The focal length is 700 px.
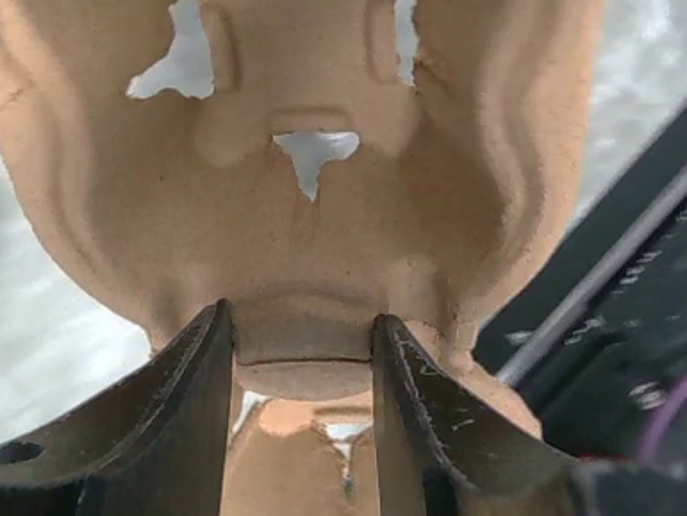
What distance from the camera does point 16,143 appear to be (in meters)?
0.12

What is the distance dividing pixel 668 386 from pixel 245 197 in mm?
273

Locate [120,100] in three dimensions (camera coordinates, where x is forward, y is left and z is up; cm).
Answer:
(14.3, 4.6, 3.2)

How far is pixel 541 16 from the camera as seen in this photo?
0.360 feet

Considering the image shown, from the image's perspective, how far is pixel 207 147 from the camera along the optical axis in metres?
0.17

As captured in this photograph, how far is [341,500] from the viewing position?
0.22 m

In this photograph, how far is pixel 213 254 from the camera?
0.524 ft

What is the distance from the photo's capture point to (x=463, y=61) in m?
0.13

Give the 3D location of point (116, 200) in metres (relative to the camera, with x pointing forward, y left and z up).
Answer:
(0.144, 0.047, 0.012)

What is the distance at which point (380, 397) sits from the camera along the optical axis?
0.13 m

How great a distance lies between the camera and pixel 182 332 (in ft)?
0.41

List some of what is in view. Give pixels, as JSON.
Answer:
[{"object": "carrier", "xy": [284, 133]}]

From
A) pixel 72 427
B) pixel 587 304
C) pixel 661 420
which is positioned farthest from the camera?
pixel 661 420

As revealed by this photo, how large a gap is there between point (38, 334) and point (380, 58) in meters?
0.20

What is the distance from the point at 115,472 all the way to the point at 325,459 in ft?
0.54

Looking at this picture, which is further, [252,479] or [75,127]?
[252,479]

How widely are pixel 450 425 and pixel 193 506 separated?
0.04 m

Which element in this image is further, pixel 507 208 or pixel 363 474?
pixel 363 474
